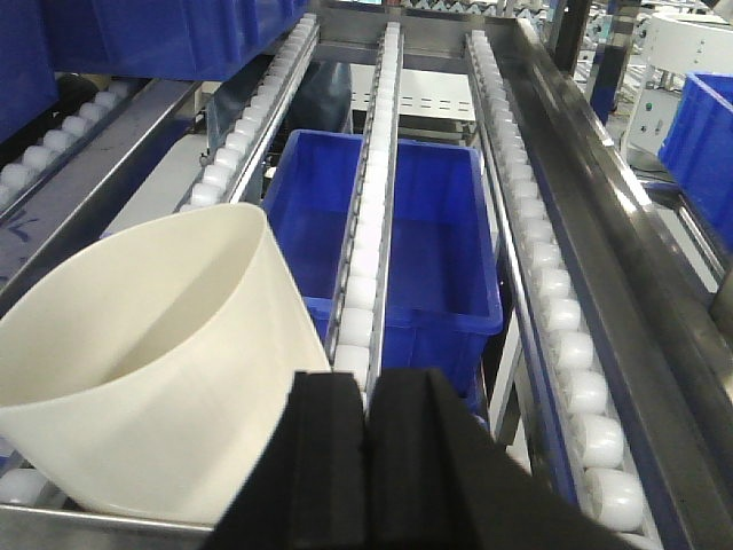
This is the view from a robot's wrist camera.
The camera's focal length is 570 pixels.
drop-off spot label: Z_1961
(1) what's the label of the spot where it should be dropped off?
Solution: it's Z_1961
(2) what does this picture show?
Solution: it shows a rack of white rollers with a tilted cream container on it and blue crates around it, seen from above a dark gripper.
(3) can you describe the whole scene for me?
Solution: a metal rack with rows of white rollers runs away from the camera, and a cream container sits tilted on the left. a blue crate is down below the rollers, with more blue plastic at the sides. the dark gripper pokes in at the bottom.
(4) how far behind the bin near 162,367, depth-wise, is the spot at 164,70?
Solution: 369 mm
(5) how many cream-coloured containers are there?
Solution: there is one cream-coloured container.
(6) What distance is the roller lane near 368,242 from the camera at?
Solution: 445 mm
